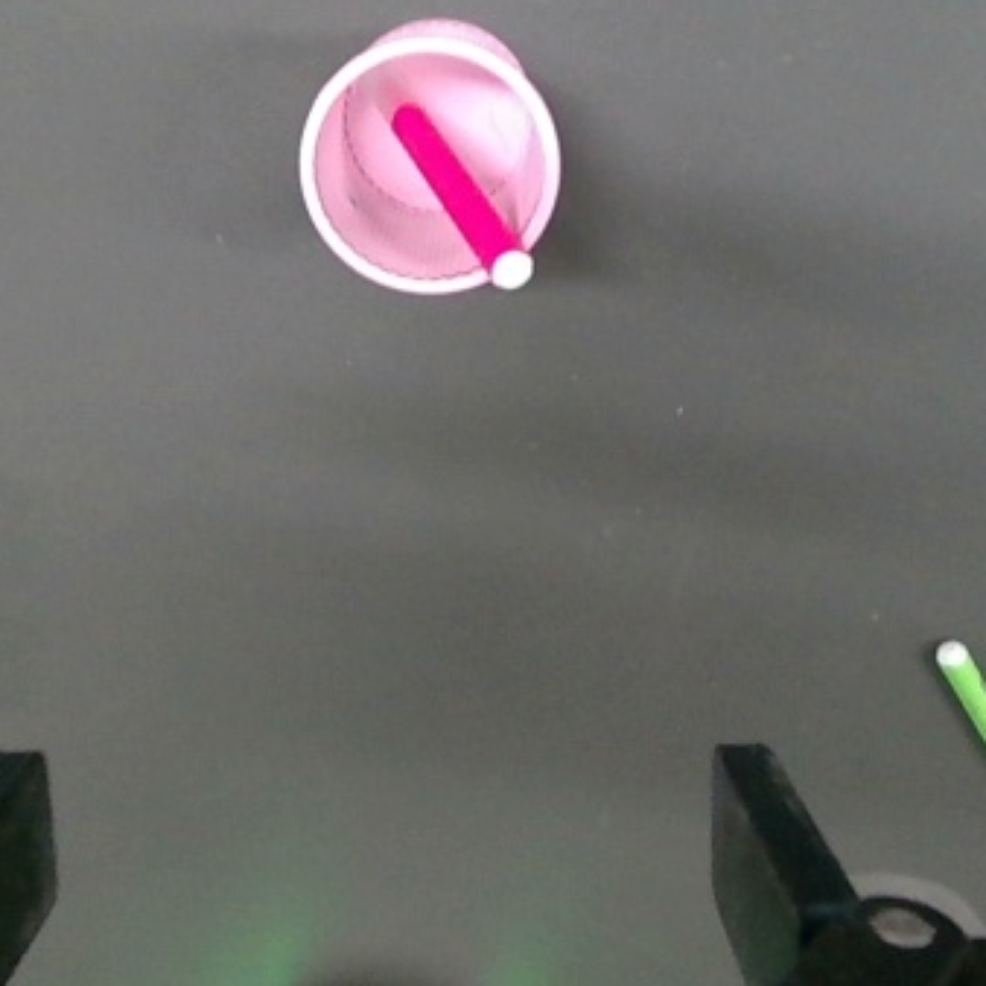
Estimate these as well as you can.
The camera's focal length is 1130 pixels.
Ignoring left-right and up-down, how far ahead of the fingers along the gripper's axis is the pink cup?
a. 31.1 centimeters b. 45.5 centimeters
a
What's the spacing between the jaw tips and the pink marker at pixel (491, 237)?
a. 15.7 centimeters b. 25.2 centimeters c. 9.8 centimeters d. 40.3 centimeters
b
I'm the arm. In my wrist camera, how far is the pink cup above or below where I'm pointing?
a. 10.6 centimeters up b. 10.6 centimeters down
a
